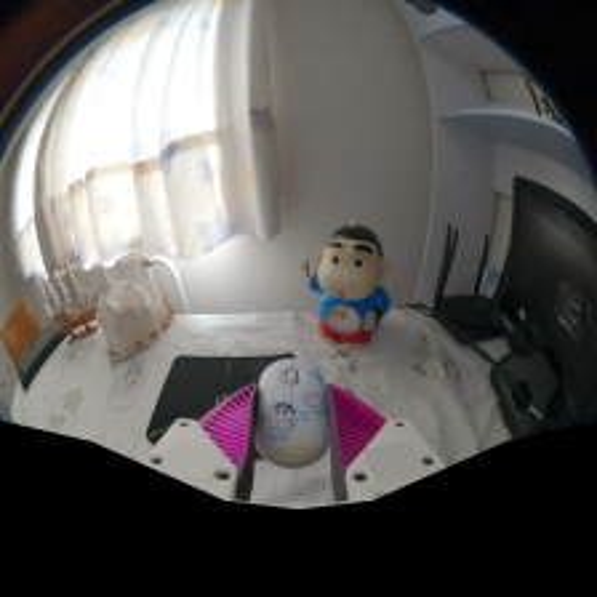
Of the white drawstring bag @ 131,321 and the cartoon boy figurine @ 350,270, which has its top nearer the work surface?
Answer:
white drawstring bag
